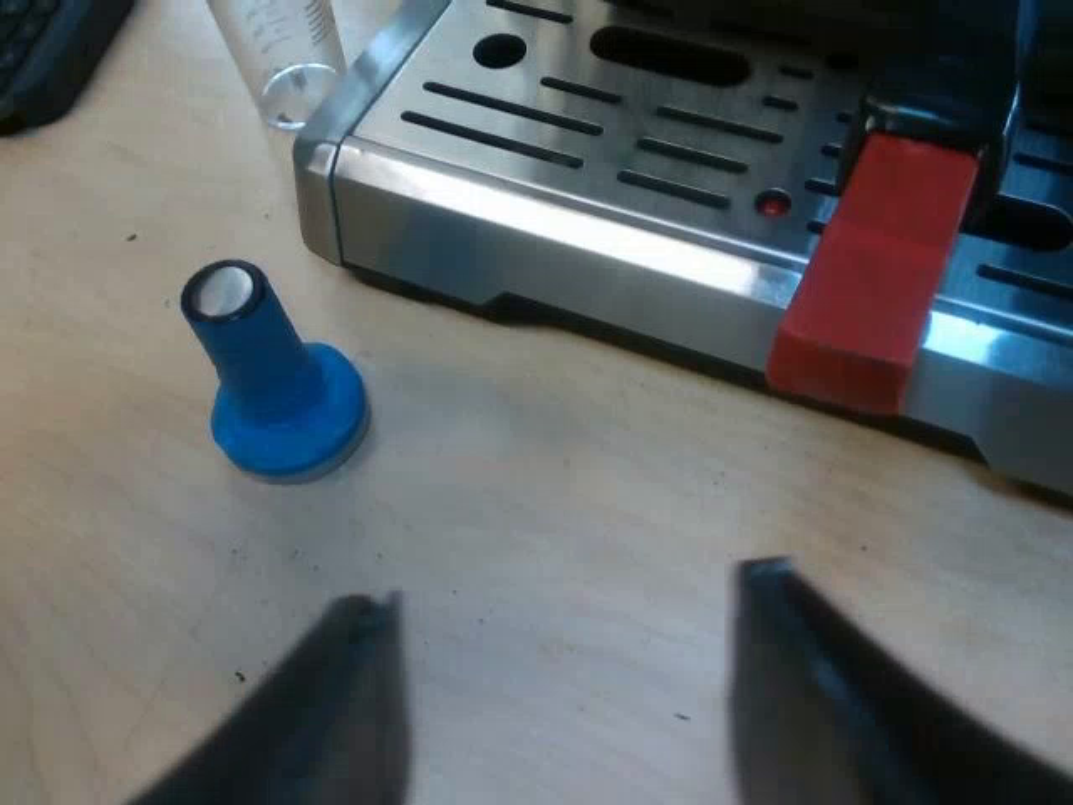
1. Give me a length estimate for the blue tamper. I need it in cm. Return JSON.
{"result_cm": 7.4}
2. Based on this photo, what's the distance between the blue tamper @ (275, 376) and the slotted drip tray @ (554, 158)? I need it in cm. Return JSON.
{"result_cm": 11.3}
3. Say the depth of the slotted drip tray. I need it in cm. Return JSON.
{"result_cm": 33.2}
